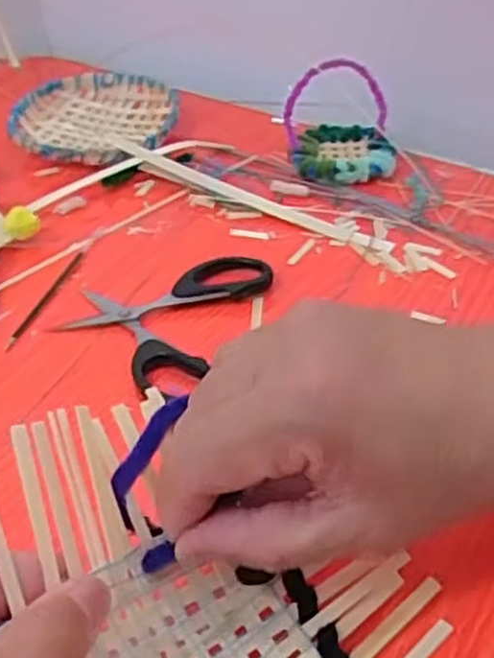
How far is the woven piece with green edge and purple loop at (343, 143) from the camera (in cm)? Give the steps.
Opposite edges: (340, 57), (340, 186)
True size ~ 7.9 cm
Size in the image = 186 - 57 = 129 px
Focal length ~ 760 px
Depth = focal length * true size / size in the image = 760 * 7.9 / 129 = 46.5 cm
